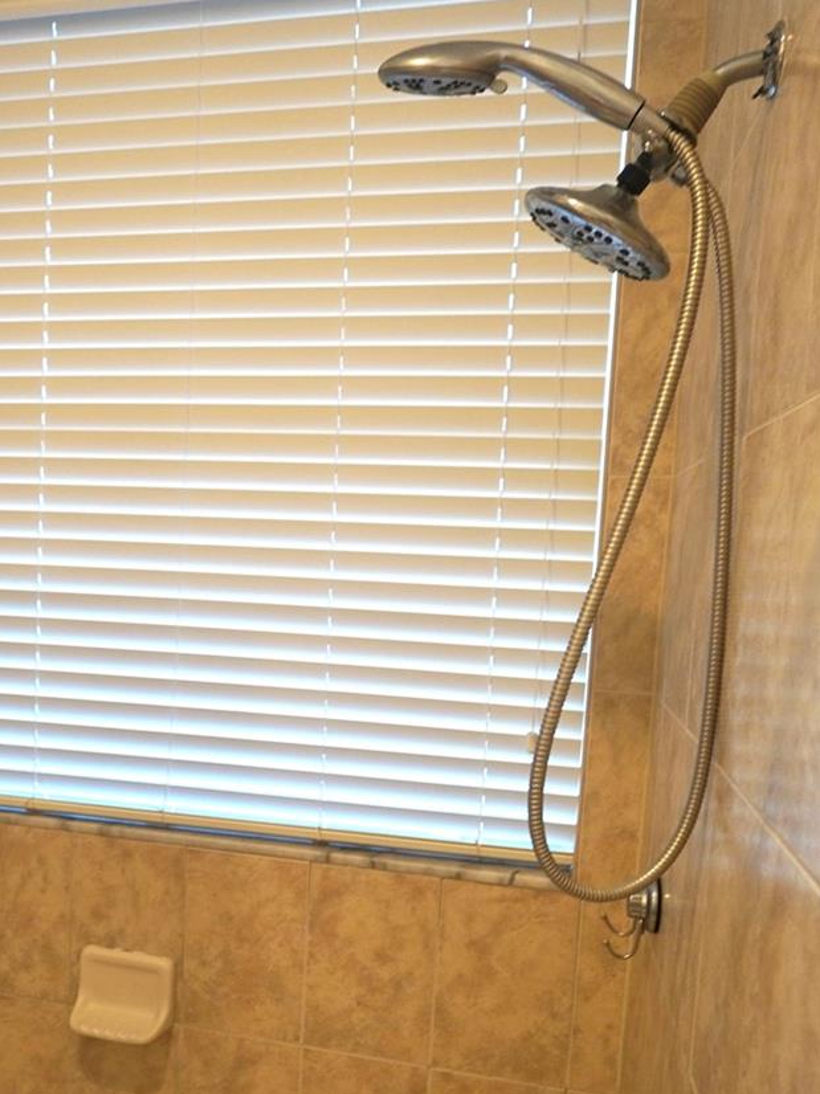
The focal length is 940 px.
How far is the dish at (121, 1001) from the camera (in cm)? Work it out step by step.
Endpoints: (76, 989), (173, 1005)
Actual size ≈ 16.3 cm
Size in the image = √((173 − 76)² + (1005 − 989)²) = 98 px
Distance from the camera = focal length × actual size / size in the image = 940 × 16.3 / 98 = 156.3 cm
